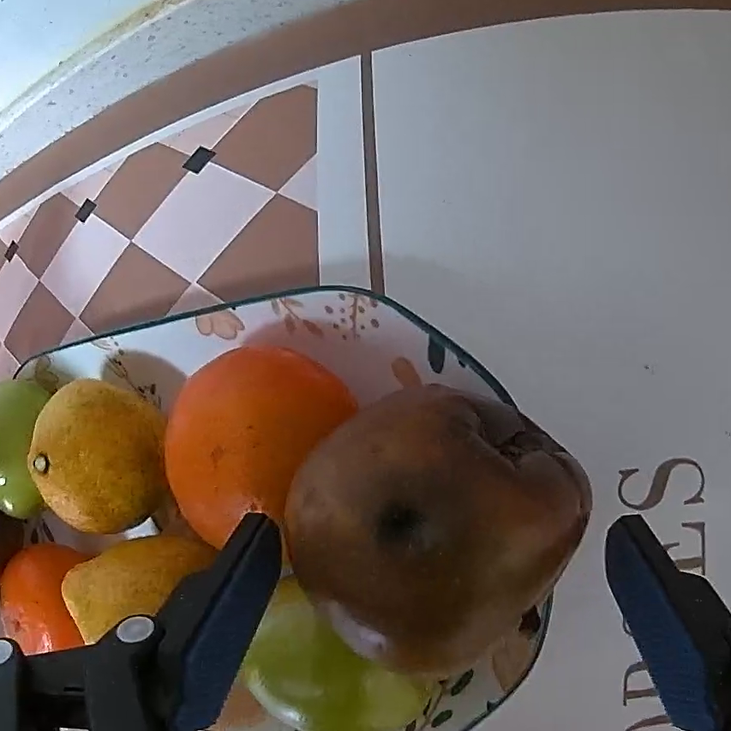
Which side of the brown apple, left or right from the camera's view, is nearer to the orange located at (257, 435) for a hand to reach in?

left

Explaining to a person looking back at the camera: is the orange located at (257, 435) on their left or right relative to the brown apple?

right

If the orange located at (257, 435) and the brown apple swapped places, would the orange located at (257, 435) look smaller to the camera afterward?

no

